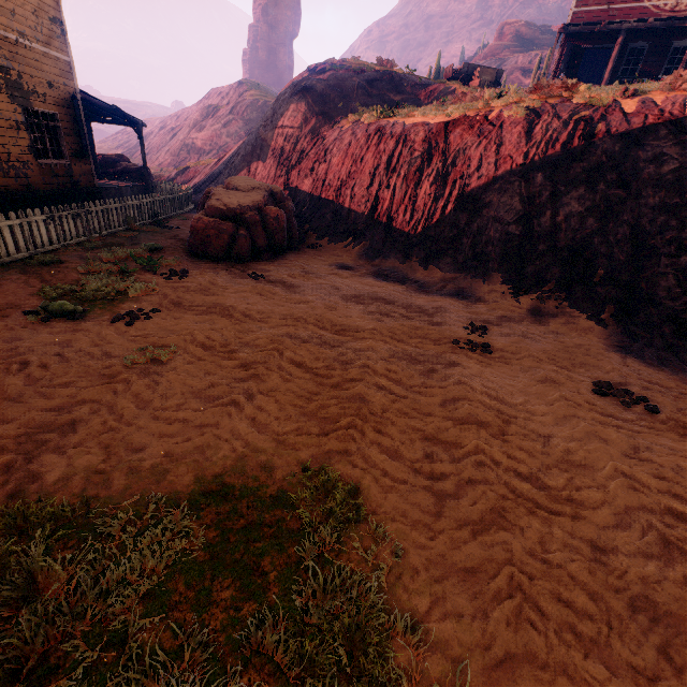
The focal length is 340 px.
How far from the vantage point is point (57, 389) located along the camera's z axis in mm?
3908

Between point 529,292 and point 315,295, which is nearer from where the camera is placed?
point 315,295

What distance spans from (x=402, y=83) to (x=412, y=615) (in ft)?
79.1

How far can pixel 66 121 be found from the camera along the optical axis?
39.1 ft

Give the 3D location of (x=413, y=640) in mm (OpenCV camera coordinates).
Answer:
(432, 1823, 2109)

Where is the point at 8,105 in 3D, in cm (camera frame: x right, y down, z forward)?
(-959, -680, 982)

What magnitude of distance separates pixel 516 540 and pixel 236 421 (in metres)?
2.84

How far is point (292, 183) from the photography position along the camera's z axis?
1600 cm

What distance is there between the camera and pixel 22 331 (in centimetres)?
498

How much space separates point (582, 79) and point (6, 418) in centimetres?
3825

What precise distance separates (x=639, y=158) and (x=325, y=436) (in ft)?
35.2

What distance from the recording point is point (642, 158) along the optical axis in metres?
8.62

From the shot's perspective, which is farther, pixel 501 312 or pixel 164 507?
pixel 501 312

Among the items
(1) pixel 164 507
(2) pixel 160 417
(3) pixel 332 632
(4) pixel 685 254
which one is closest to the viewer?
(3) pixel 332 632

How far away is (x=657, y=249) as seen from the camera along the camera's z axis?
26.0 ft

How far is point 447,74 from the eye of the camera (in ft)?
69.7

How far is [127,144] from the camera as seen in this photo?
210 feet

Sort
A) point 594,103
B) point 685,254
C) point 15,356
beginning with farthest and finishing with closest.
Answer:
point 594,103, point 685,254, point 15,356

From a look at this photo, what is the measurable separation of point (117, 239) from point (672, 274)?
14453 millimetres

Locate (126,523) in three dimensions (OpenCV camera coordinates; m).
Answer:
(-1.64, 1.36, 2.59)

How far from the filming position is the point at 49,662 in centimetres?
187

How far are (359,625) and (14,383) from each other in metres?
4.38
